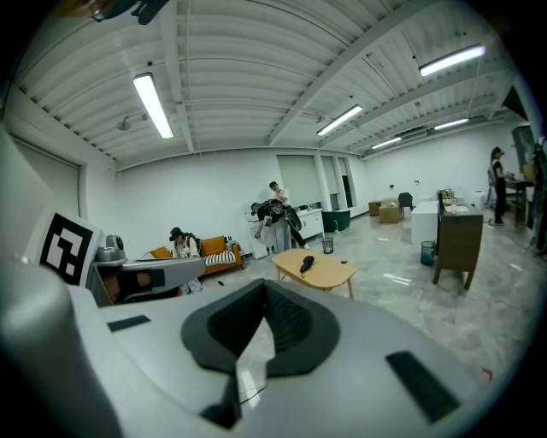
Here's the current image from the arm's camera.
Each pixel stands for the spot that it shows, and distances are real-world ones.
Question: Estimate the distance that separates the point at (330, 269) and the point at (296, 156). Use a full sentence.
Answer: The point at (296, 156) lies at a distance from the point at (330, 269) of about 3.50 m.

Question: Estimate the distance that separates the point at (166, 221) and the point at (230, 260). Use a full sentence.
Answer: The point at (230, 260) lies at a distance from the point at (166, 221) of about 1.58 m.

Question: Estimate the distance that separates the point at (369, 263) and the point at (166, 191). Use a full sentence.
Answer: The point at (166, 191) lies at a distance from the point at (369, 263) of about 3.85 m.

